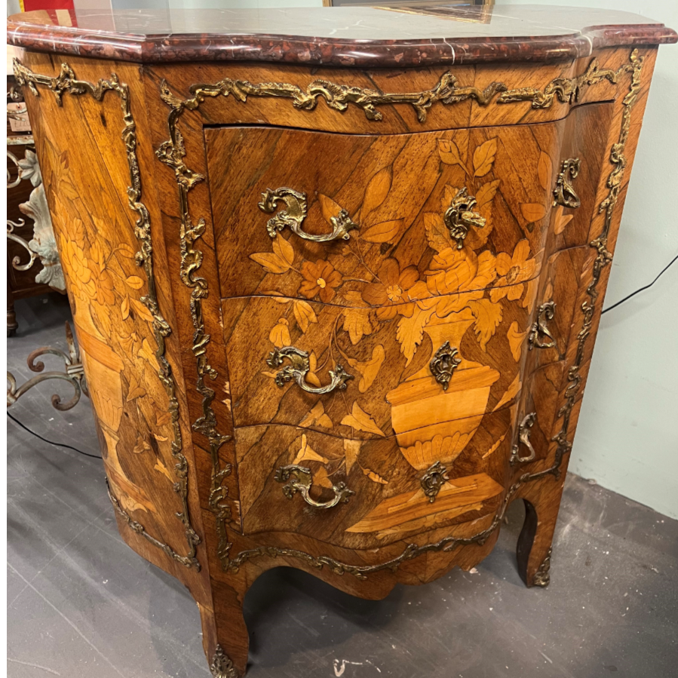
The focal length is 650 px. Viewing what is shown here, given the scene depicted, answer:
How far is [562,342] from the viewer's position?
1389 mm

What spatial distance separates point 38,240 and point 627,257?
1.55m

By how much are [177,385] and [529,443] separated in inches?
31.0

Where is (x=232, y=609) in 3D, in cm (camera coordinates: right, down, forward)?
(-23, 58, 139)

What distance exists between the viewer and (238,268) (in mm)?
1011

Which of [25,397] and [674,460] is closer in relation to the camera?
[674,460]

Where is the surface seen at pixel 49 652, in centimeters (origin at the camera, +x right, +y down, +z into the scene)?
(-69, 74, 154)

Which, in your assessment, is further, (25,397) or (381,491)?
(25,397)

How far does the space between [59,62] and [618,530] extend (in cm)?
181

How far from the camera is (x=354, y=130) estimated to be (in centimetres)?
90

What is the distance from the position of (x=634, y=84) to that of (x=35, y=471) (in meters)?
2.00

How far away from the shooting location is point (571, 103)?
1.01 m

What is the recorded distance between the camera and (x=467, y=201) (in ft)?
3.22

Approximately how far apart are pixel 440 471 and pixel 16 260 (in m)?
1.06

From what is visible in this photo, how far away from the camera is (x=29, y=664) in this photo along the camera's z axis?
4.96ft

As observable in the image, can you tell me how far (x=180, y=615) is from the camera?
1.63 m

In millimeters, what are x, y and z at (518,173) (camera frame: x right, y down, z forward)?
(276, -254, 997)

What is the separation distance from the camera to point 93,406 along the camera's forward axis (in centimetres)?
140

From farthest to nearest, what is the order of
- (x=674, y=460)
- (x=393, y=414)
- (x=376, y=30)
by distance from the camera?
(x=674, y=460)
(x=393, y=414)
(x=376, y=30)

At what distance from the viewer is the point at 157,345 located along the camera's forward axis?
1.11 metres

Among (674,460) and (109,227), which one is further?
(674,460)

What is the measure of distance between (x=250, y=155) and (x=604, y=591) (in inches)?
57.1

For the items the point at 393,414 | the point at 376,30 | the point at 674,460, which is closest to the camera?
the point at 376,30
